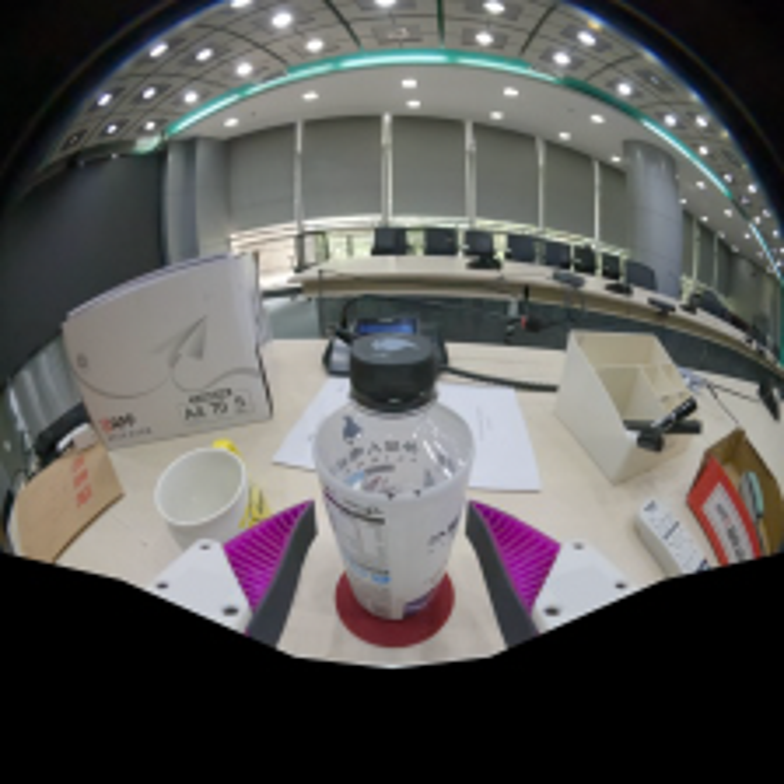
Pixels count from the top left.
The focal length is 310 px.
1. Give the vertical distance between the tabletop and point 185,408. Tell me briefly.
Its height is 1.8 inches.
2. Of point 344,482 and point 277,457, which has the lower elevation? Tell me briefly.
It's point 277,457.
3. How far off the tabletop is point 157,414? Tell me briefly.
Its height is 1.8 inches.
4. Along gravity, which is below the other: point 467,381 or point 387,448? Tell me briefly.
It's point 467,381.
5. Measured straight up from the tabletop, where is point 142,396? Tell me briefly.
Its height is 3.1 inches.
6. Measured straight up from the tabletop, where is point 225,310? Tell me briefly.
Its height is 6.4 inches.
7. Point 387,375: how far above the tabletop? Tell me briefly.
Its height is 7.4 inches.
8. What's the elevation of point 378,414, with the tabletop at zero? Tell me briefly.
Its height is 6.8 inches.
